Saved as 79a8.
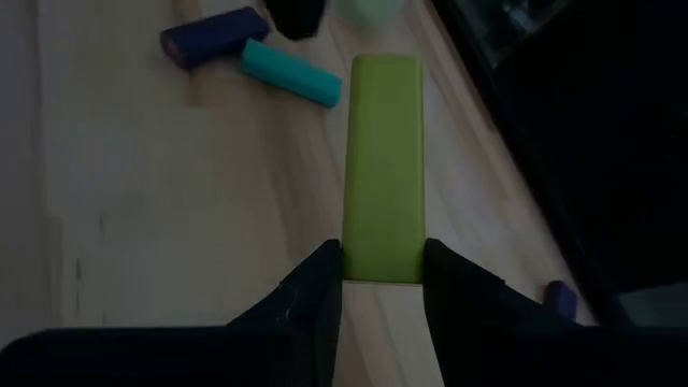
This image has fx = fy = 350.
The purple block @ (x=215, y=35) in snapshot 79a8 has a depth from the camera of 235 mm.
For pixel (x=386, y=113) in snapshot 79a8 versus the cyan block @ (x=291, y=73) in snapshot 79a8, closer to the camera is pixel (x=386, y=113) in snapshot 79a8.
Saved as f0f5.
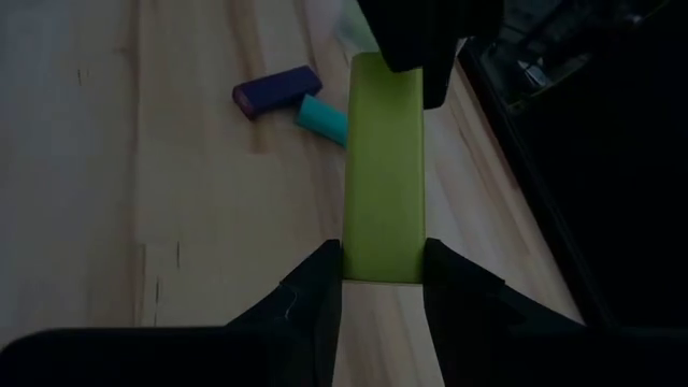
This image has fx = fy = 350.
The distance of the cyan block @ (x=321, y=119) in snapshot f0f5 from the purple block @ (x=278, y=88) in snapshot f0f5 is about 40 mm.
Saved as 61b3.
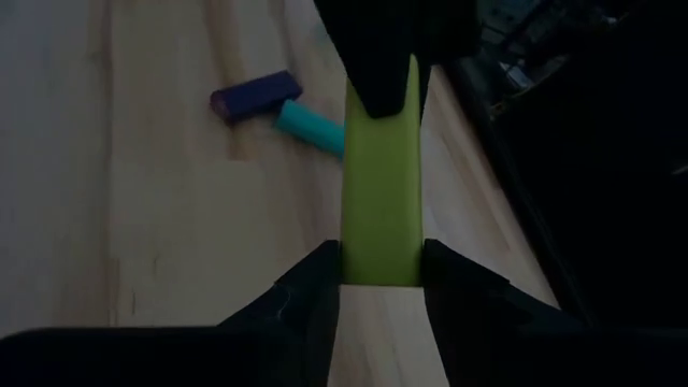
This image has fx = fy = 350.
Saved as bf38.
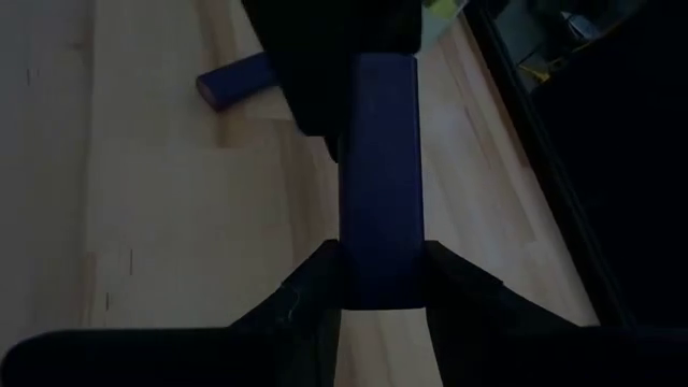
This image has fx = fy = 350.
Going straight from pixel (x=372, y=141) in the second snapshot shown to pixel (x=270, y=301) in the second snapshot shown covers 59 mm.
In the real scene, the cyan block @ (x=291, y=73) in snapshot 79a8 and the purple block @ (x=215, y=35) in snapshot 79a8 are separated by 56 mm, point to point.
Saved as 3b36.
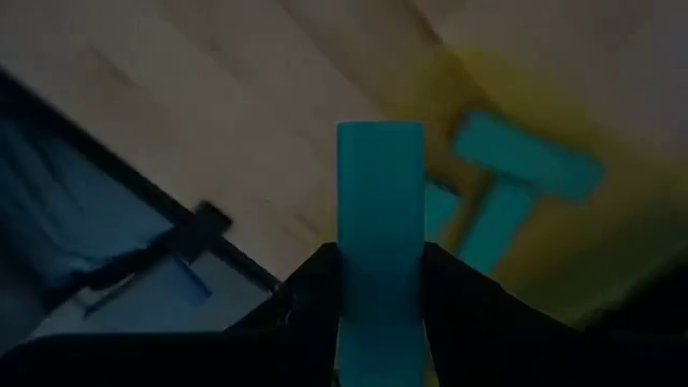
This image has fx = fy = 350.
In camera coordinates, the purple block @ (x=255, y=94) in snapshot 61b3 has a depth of 266 mm.
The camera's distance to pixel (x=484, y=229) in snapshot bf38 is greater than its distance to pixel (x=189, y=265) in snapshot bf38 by 104 mm.
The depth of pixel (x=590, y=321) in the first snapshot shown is 317 mm.
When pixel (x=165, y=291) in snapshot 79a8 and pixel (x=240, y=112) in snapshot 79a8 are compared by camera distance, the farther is pixel (x=240, y=112) in snapshot 79a8.
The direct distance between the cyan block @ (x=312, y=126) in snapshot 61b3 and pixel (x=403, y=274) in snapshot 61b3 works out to 205 mm.
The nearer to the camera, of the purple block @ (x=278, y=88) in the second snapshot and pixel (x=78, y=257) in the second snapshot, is pixel (x=78, y=257) in the second snapshot.
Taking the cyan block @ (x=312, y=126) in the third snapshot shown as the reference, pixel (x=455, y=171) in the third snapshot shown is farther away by 100 mm.
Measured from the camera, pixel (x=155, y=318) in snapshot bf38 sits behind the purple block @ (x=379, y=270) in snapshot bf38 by 86 mm.
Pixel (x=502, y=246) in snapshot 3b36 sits 219 mm from the camera.
